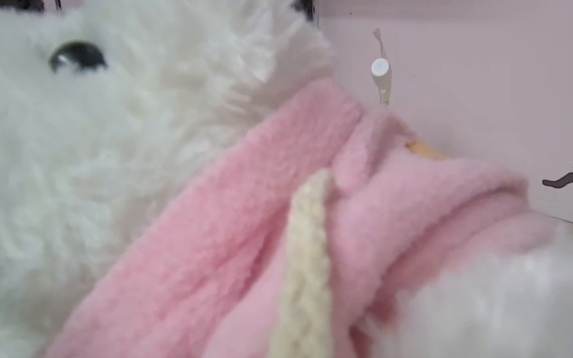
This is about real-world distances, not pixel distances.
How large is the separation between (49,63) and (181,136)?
0.035m

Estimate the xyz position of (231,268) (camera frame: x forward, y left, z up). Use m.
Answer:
(0.074, 0.010, -0.016)

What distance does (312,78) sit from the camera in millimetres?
94

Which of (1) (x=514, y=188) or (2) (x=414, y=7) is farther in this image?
(2) (x=414, y=7)

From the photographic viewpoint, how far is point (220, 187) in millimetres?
78

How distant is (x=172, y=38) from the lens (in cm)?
8.8

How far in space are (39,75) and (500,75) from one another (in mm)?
588

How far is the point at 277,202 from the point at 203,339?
0.027 m

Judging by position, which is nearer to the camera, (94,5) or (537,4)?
(94,5)

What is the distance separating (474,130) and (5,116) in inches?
24.10

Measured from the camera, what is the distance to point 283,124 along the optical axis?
0.085 metres

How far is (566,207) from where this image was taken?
1.662ft

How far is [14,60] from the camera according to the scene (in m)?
0.092

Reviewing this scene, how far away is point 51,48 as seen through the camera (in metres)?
0.095

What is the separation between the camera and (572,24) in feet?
1.592

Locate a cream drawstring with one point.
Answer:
[298,327]

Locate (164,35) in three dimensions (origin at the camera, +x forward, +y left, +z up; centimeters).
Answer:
(8.9, 2.5, 2.7)

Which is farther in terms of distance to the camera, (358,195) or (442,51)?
(442,51)
